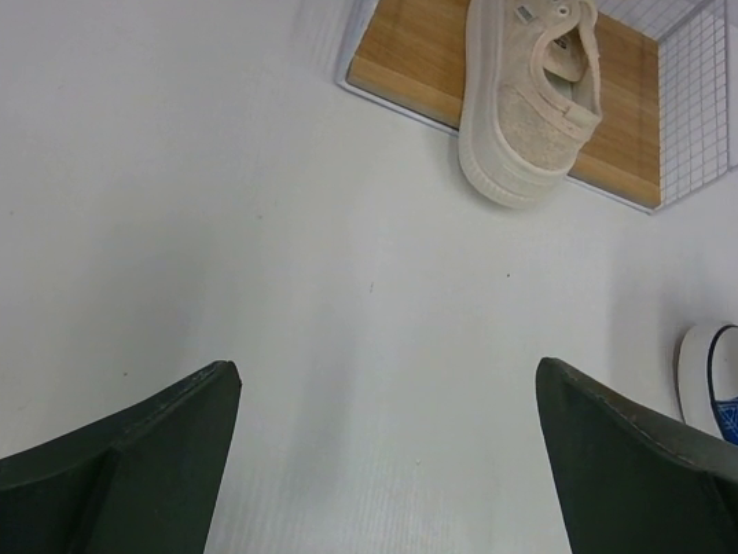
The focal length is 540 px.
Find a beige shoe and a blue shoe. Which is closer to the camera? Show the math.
Beige shoe: pixel (532, 96), depth ≈ 33.9 cm
Blue shoe: pixel (734, 399), depth ≈ 39.7 cm
Compare the depths: 33.9 < 39.7
Answer: beige shoe
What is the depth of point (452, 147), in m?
0.416
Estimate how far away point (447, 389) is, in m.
0.360
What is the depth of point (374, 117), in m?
0.398
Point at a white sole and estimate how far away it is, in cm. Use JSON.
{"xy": [505, 179], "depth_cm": 37.1}
